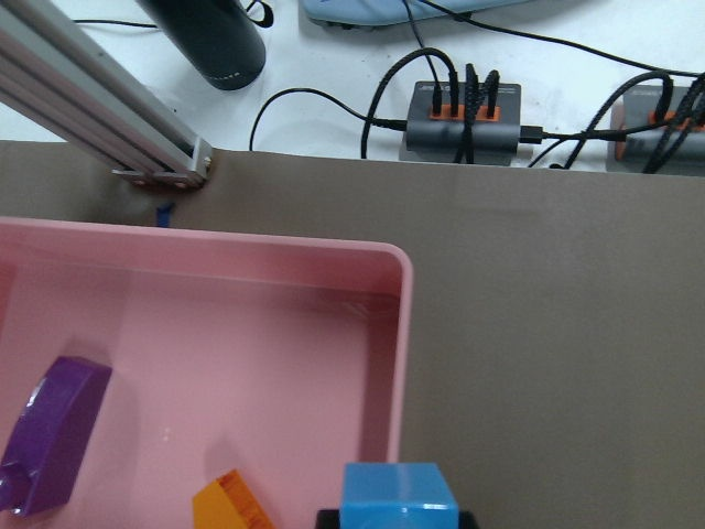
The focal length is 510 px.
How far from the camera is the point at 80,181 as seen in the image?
1.312 ft

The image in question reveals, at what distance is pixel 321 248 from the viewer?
251 millimetres

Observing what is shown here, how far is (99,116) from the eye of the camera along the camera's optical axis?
0.276 m

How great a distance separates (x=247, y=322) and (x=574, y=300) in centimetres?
21.4

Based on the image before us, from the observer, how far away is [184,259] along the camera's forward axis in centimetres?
32.0

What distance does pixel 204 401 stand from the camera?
13.63 inches

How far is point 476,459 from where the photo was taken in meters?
0.309

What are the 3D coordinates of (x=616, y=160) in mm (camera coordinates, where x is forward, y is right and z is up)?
(429, 221, 86)

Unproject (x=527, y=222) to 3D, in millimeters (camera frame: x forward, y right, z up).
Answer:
(332, 113, 27)

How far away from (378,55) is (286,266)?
29.1 centimetres

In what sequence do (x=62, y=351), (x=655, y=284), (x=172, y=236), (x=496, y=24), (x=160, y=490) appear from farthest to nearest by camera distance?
1. (x=496, y=24)
2. (x=62, y=351)
3. (x=160, y=490)
4. (x=655, y=284)
5. (x=172, y=236)

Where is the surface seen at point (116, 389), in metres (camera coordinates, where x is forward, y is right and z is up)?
(0.360, -0.168, -0.090)

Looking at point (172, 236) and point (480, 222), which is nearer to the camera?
point (172, 236)

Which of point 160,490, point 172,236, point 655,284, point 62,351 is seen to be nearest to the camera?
point 172,236

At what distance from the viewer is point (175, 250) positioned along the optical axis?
298 mm

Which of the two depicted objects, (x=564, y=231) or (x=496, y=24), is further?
(x=496, y=24)

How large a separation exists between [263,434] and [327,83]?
33.6 centimetres

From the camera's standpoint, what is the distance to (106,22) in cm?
56.7

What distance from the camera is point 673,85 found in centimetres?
37.9

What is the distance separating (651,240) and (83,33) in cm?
33.7

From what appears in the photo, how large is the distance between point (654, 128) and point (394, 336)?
26.8 centimetres

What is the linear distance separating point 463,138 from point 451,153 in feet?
0.191

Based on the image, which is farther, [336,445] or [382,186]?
[382,186]
